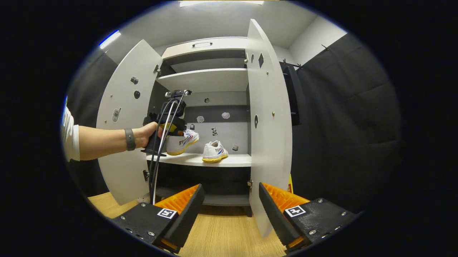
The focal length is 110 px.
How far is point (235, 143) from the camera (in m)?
0.635
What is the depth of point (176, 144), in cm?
36.9
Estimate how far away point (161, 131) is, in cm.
28.6
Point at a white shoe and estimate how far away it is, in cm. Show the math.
Position in the image: (215, 152)
Edge pixels: (202, 157), (223, 147)
Span in the image = √((223 - 202)² + (157 - 147)²) = 23 px
Real span ≈ 8.1 cm
Distance from the camera = focal length · real span / span in the image = 110 · 8.1 / 23 = 38.7 cm
